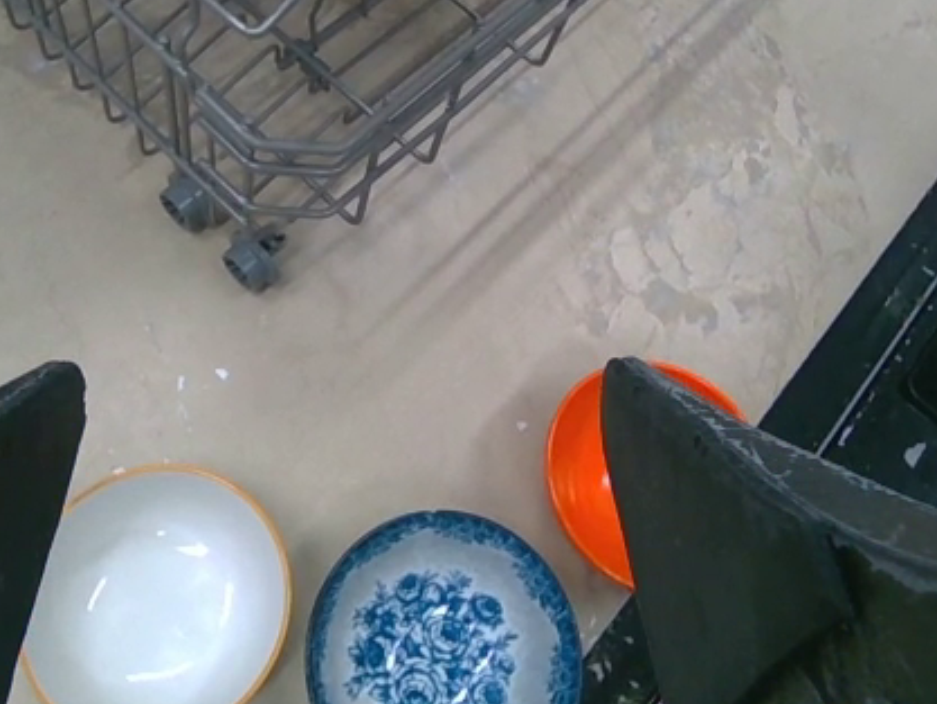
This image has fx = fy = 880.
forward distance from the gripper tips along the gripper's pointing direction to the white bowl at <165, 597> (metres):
0.065
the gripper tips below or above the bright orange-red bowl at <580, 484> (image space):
above
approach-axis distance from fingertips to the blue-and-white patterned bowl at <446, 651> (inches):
2.0
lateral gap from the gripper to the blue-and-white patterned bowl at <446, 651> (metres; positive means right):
0.036
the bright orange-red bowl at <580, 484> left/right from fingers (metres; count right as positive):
0.107
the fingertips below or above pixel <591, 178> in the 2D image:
below
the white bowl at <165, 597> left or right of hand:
left
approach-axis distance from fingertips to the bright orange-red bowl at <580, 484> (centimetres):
12.2
